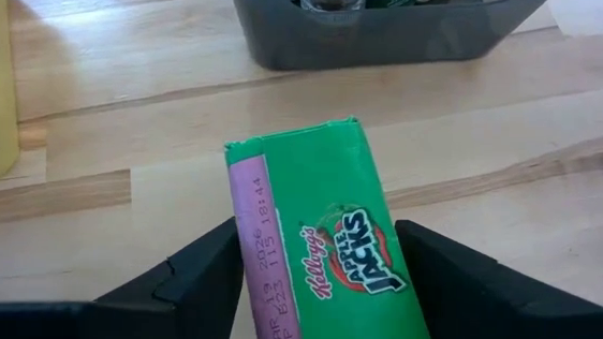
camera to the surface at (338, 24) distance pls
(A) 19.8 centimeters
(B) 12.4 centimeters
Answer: A
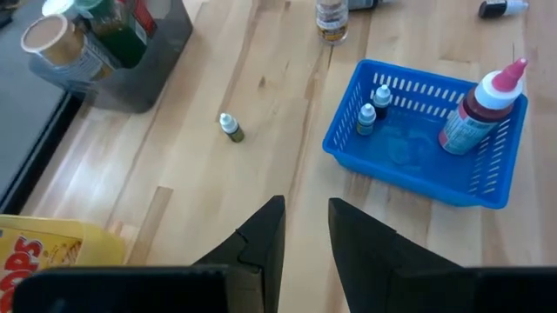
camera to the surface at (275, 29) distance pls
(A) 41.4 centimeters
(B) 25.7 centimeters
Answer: A
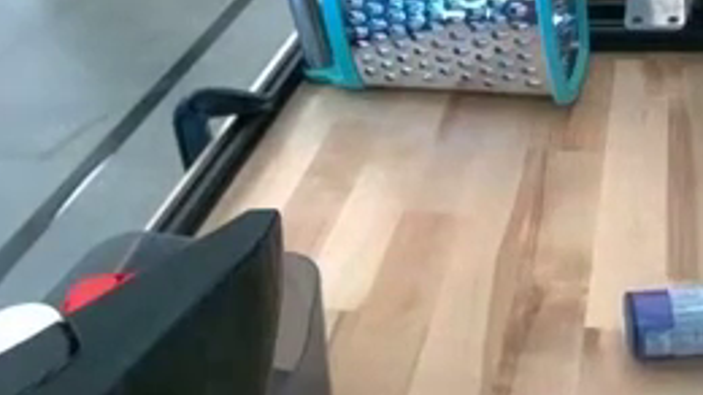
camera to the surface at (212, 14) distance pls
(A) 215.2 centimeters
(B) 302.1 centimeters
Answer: B
